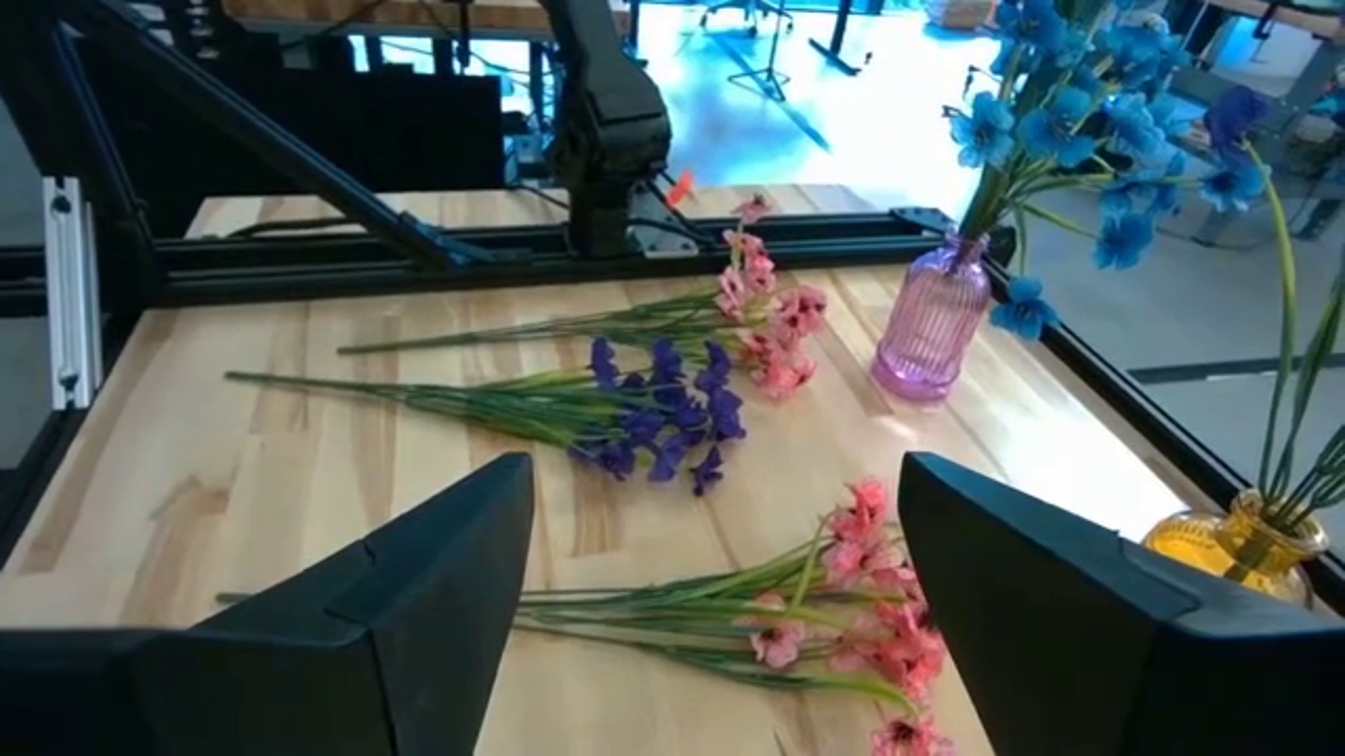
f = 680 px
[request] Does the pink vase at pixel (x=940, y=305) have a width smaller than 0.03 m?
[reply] Nope.
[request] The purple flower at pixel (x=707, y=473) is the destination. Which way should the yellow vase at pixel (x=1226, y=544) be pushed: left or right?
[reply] left
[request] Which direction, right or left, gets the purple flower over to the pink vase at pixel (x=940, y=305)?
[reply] right
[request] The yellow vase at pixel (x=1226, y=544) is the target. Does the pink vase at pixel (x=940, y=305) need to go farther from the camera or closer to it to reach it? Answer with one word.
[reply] closer
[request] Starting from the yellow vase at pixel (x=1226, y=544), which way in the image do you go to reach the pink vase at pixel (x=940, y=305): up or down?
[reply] up
